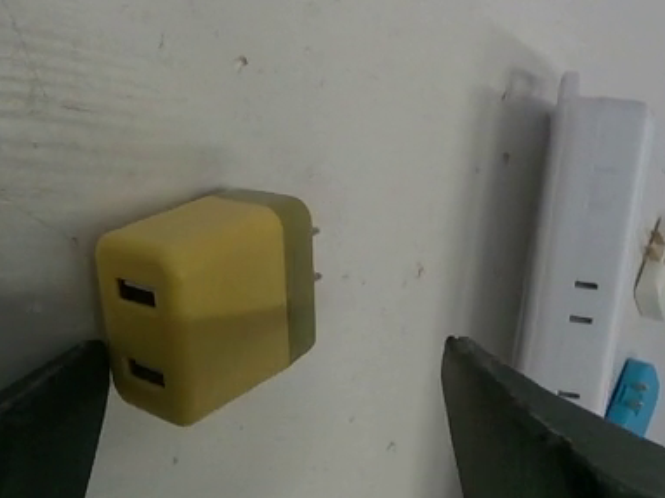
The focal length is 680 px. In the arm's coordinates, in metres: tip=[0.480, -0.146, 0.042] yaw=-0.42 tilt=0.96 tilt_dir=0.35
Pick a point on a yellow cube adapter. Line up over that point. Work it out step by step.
Yellow cube adapter: at (207, 281)
Spot straight below the gripper: (263, 341)
Offset right in the image ≈ -0.016 m
Offset up in the image ≈ 0.018 m
Image right, in the arm's axes = (cos(yaw), sin(yaw)) = (cos(-0.42), sin(-0.42)) = (0.913, -0.408)
Image up, in the arm's axes = (-sin(yaw), cos(yaw)) = (0.408, 0.913)
Move = offset right × image right + offset up × image up = -0.016 × (0.913, -0.408) + 0.018 × (0.408, 0.913) = (-0.007, 0.023) m
Goal = tip + move = (0.480, -0.146) + (-0.007, 0.023) = (0.473, -0.123) m
Distance to move = √((-0.007)² + 0.023²) = 0.024 m
Already lined up (within 0.02 m)? 0.024 ≥ 0.02, so no
